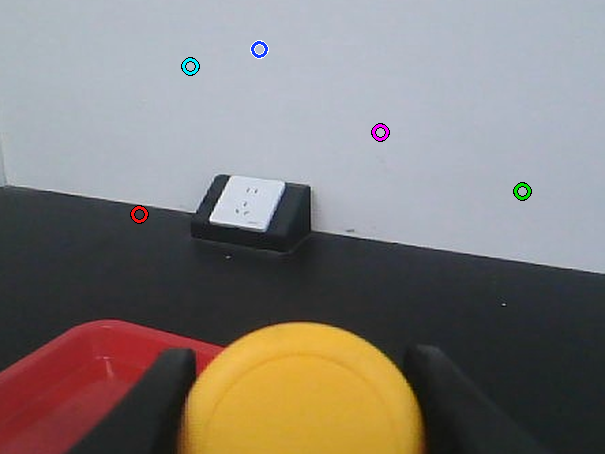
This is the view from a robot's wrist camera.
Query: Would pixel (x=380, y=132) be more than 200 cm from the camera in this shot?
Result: no
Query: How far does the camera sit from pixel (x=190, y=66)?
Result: Close to 96.2 cm.
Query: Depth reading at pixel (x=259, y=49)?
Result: It's about 91.0 cm away.
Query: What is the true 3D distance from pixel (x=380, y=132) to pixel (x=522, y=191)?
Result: Approximately 19.3 cm.
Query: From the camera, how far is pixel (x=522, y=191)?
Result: 84.0 cm or so.
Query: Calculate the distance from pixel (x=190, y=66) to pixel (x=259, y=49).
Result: 11.5 cm
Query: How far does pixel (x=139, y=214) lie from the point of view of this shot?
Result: Looks like 104.3 cm.
